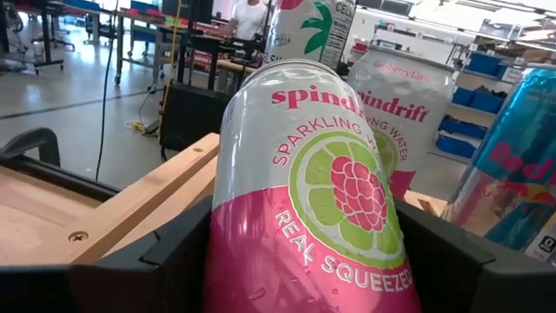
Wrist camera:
If the white can at <311, 22> and the blue Red Bull can at <500, 205> traded places, would the blue Red Bull can at <500, 205> end up to the right or left of the white can at <311, 22>?
Answer:
Left.
If the robot exchanged the positions of the white can at <311, 22> and the blue Red Bull can at <500, 205>, would the blue Red Bull can at <500, 205> appear on the right or left of the white can at <311, 22>?
Answer:
Left.
